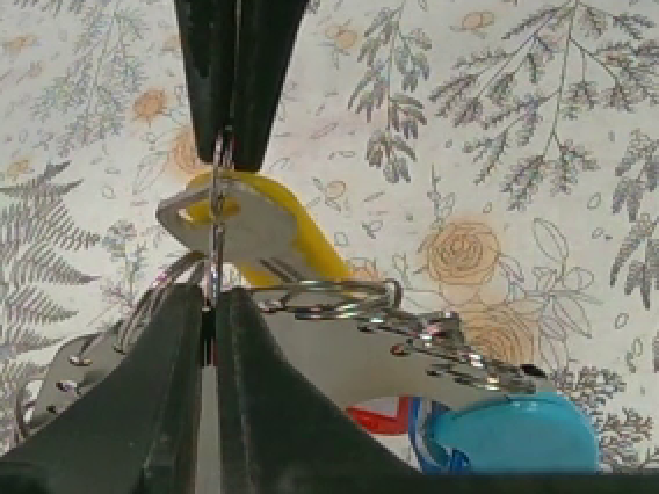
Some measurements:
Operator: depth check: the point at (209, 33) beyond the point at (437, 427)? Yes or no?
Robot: no
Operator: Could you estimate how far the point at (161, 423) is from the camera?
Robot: ~89 mm
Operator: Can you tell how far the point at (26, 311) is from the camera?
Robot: ~395 mm
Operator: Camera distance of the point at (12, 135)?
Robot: ~480 mm
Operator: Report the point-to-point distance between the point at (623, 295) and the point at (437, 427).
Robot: ~127 mm
